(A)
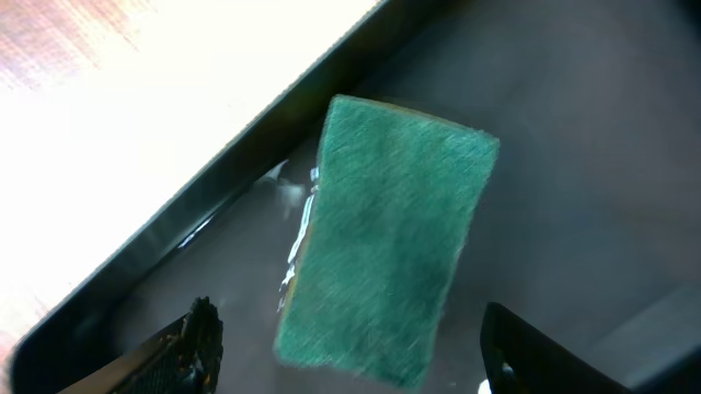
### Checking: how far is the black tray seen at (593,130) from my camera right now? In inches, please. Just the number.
5.3

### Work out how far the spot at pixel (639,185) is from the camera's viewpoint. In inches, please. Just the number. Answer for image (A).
5.4

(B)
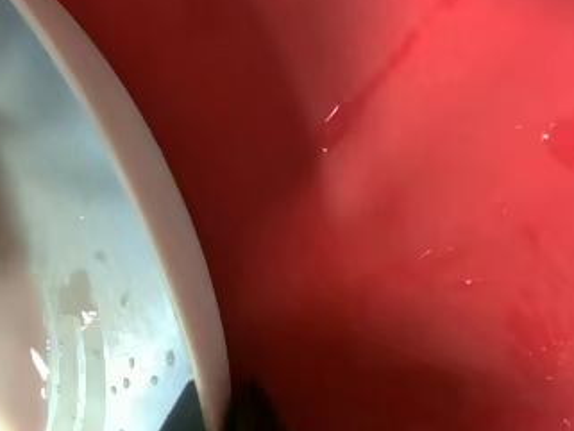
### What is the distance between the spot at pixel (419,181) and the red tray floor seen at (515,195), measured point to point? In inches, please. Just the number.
0.4

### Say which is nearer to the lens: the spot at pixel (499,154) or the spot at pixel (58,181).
spot at pixel (499,154)

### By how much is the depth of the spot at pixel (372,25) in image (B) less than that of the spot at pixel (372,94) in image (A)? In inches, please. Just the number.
2.4

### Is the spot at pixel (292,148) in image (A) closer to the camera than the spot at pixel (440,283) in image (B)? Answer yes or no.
no

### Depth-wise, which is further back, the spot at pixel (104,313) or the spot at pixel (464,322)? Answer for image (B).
spot at pixel (104,313)

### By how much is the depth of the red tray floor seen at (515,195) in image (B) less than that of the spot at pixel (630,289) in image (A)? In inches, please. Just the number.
2.8

